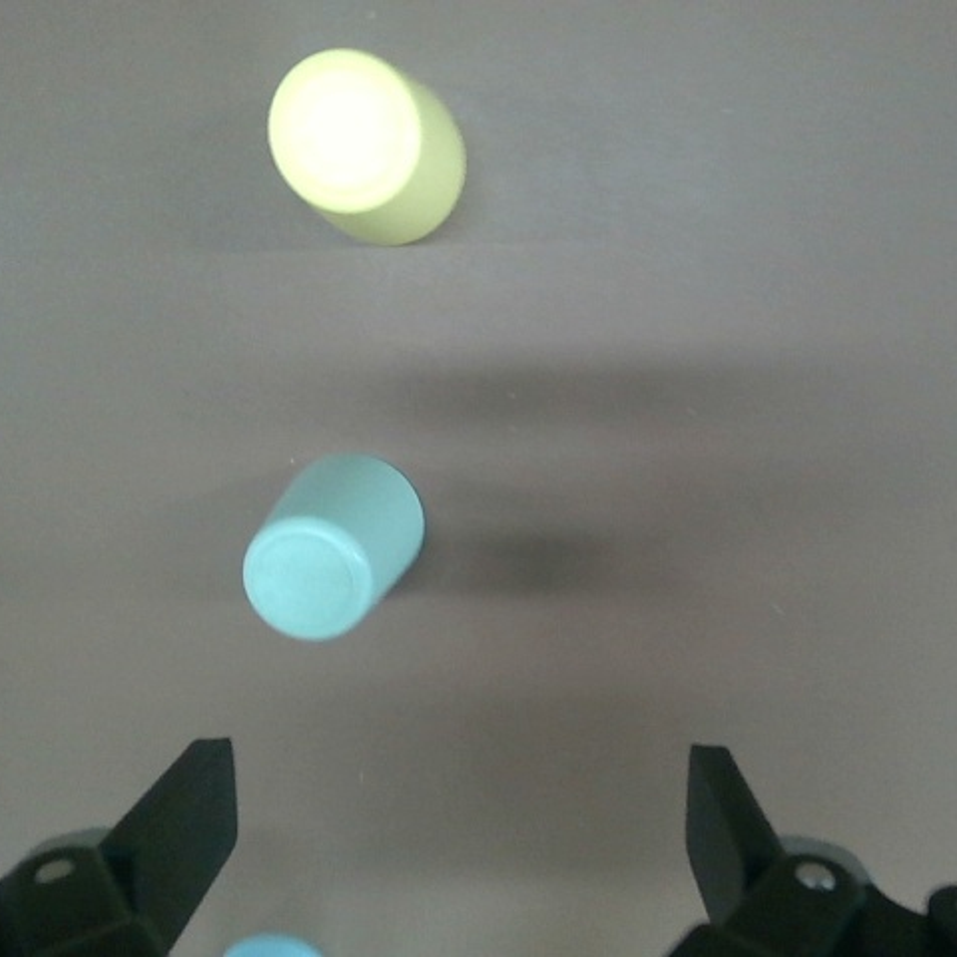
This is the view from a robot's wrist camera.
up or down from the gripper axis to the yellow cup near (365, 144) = up
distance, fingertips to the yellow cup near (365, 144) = 8.6 in
